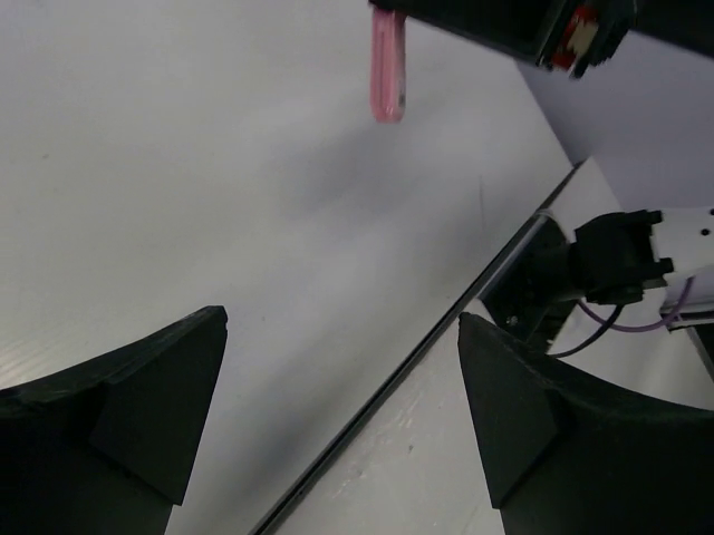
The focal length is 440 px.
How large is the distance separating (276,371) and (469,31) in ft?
0.84

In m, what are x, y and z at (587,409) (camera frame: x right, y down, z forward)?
(0.036, 0.022, 0.068)

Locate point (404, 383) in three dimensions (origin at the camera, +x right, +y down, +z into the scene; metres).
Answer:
(0.042, 0.101, 0.392)

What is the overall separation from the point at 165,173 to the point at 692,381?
0.85 m

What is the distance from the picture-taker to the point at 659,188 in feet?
2.12

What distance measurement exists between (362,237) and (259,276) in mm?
109

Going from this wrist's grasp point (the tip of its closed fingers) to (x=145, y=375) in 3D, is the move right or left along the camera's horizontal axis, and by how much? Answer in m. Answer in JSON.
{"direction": "left", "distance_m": 0.039}

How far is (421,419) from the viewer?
39.2 cm

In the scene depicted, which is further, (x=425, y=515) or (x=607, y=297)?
(x=607, y=297)

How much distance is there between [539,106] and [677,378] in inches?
19.29

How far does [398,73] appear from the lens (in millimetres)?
199

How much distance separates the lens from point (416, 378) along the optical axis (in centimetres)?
40.1

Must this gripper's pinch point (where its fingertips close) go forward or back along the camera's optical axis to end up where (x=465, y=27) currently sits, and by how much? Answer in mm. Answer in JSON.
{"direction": "forward", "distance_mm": 20}

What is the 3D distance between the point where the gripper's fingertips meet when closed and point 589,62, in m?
0.13

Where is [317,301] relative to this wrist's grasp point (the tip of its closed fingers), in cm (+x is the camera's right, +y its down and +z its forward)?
(-2.7, 0.8, 21.4)

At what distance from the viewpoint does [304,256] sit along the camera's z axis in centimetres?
36.6

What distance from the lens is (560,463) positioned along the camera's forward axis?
7.6cm

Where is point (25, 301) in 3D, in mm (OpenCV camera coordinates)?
(-194, 18, 254)

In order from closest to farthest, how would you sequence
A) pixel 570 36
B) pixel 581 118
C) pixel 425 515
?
pixel 570 36 < pixel 425 515 < pixel 581 118

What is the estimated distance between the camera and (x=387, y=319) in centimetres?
40.0

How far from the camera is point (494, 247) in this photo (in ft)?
1.69

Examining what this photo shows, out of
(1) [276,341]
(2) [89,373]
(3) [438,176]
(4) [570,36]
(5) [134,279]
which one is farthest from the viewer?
(3) [438,176]

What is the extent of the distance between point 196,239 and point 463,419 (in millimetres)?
294

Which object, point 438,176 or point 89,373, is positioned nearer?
point 89,373

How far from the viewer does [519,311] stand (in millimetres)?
496

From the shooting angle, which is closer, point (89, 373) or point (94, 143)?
point (89, 373)

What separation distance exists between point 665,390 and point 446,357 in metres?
0.47
